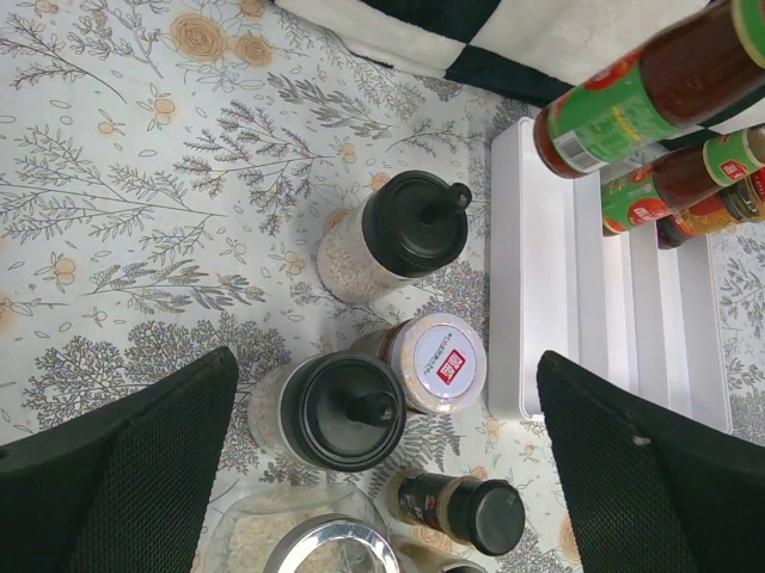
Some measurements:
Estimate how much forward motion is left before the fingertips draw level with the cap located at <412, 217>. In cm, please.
About 14.3 cm, forward only.
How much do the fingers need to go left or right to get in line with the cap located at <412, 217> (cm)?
Probably 1.2 cm right.
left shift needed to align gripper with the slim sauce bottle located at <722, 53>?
No
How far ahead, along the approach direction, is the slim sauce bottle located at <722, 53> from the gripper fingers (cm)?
Something like 15.5 cm.
